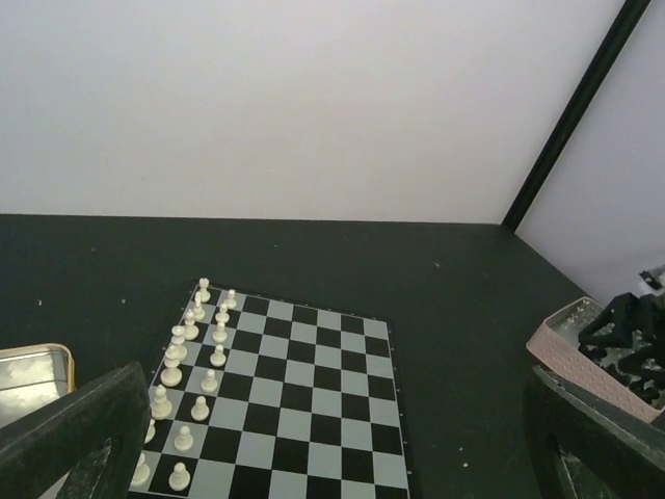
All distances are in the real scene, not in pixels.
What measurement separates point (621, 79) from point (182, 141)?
0.84 metres

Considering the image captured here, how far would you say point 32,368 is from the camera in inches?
14.26

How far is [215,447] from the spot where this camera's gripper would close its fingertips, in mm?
318

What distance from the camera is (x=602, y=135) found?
2.734 feet

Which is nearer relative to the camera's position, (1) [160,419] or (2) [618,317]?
(1) [160,419]

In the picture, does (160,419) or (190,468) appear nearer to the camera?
(190,468)

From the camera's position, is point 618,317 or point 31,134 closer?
point 618,317

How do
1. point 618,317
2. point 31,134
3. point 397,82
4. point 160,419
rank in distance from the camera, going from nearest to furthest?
1. point 160,419
2. point 618,317
3. point 31,134
4. point 397,82

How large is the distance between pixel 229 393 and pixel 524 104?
784 millimetres

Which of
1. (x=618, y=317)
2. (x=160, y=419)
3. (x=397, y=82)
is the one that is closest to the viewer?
(x=160, y=419)

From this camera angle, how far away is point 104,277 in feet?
1.70

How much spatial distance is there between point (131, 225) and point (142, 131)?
0.14 meters

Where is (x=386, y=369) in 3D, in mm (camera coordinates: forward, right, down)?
(488, 62, 140)

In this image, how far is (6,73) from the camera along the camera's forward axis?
495mm

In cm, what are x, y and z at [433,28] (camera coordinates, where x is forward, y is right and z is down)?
(66.1, 16.2, -36.5)

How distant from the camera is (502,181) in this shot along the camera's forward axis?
938 mm

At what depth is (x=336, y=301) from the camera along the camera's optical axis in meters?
0.59

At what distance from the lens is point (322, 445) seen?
38.8cm

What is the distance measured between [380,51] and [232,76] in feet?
0.79

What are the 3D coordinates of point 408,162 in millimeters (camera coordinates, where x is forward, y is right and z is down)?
(807, 147, -177)

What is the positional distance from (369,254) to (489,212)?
42.6 cm

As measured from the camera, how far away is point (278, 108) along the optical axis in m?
0.65

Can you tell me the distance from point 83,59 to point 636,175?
94.4 centimetres

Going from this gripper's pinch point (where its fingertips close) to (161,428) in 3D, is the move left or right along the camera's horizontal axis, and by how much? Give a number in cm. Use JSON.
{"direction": "left", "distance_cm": 15.5}

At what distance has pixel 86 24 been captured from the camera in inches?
19.49

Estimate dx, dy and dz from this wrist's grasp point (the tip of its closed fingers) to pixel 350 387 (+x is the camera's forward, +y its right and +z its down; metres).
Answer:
(0.357, 0.017, 0.117)

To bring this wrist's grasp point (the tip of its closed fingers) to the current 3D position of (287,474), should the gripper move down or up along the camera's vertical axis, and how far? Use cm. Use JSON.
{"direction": "down", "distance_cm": 16.3}
